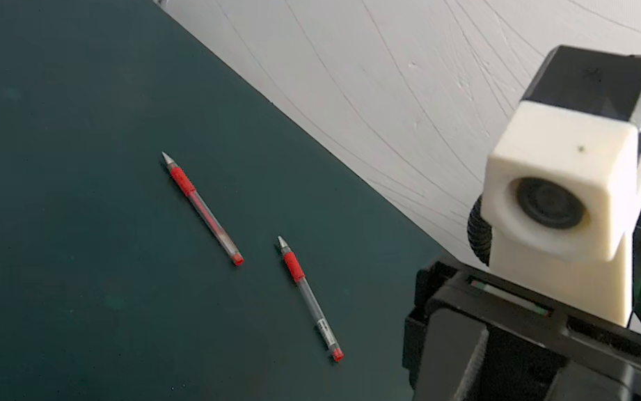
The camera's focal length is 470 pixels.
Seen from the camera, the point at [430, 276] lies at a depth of 193 mm.
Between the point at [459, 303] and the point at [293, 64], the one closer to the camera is the point at [459, 303].
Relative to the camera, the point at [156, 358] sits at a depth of 335 mm.
